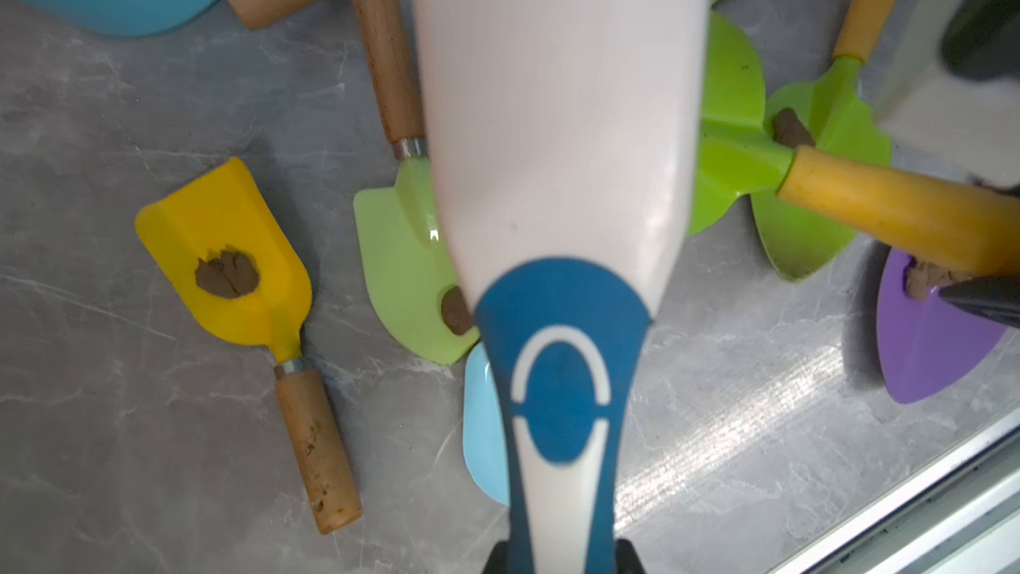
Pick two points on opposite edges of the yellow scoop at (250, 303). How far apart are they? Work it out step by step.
True size ≈ 17.2 cm
Opposite edges: (184, 187), (354, 482)
Size in the image = √((354 − 184)² + (482 − 187)²) = 340 px
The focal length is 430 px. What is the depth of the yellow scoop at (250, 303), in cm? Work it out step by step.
Distance = focal length × true size ÷ size in the image = 430 × 17.2 ÷ 340 = 21.8 cm
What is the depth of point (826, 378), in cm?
23.8
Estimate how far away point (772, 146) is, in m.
0.14
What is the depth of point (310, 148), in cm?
24.5
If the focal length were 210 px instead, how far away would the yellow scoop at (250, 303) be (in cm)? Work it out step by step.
Distance = focal length × true size ÷ size in the image = 210 × 17.2 ÷ 340 = 10.6 cm
